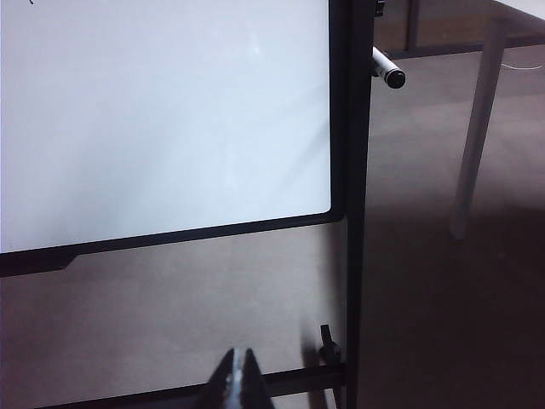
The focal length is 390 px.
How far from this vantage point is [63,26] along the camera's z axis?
1.079ft

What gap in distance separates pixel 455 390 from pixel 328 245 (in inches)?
25.98

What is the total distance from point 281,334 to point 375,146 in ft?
4.031

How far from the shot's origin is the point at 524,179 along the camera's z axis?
5.586ft

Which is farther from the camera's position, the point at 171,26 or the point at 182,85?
the point at 182,85

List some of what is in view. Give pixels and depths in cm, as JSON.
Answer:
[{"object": "pale table leg", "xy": [478, 128], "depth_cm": 119.4}]

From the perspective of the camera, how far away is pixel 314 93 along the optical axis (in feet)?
1.264

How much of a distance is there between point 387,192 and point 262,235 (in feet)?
1.943

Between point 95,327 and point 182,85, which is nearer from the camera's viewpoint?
point 182,85

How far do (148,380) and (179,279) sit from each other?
393 mm

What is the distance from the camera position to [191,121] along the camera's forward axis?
38.8 centimetres

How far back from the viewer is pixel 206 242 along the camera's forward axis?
1602 millimetres

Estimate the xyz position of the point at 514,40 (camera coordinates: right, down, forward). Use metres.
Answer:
(1.926, -1.321, 3.146)

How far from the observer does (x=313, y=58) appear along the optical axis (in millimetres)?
366

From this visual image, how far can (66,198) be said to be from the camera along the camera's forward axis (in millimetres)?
424

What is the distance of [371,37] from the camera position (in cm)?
34.5

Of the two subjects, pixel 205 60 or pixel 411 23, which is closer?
pixel 205 60

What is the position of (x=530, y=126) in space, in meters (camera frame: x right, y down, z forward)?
(1.355, -0.412, 2.084)
